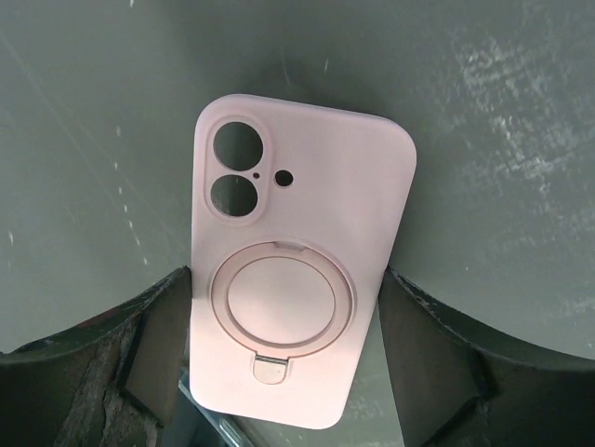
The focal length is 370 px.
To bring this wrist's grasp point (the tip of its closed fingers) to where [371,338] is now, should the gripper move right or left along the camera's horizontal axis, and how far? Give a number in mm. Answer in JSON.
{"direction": "right", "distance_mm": 38}

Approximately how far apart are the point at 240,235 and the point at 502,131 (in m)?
0.099

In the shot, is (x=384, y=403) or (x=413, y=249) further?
(x=384, y=403)

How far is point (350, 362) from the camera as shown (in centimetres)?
15.5

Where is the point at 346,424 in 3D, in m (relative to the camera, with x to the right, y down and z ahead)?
(0.026, 0.106, 0.194)

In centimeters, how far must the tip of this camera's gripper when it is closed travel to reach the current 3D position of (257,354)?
3.8

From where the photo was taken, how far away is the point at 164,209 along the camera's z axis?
0.167m

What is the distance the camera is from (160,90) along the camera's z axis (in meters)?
0.146

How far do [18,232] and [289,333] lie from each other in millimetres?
158

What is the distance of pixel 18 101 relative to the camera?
0.531 feet

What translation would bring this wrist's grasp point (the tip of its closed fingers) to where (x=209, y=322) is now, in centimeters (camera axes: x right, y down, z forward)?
(-3.3, 2.0, 0.2)

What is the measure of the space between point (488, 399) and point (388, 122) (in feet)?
0.278

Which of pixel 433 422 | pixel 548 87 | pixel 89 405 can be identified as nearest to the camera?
pixel 89 405

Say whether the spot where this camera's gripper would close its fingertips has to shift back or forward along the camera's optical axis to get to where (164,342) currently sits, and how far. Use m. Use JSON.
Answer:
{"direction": "back", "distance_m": 0.042}

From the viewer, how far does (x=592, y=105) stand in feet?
0.384

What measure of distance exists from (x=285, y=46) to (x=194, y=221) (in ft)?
0.234

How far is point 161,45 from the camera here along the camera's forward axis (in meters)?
0.139

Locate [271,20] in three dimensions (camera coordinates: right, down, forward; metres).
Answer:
(-0.009, -0.073, 0.128)

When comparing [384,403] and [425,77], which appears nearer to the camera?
[425,77]

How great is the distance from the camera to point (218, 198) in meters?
0.135

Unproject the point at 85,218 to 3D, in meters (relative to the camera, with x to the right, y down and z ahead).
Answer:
(-0.105, -0.004, 0.179)

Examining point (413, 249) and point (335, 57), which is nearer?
point (335, 57)

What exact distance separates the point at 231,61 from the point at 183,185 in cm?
5.6

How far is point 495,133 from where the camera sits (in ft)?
0.414

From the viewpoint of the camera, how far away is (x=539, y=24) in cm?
11.2

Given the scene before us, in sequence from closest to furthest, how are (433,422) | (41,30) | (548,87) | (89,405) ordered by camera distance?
(89,405) < (433,422) < (548,87) < (41,30)

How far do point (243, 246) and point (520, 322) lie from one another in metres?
0.119
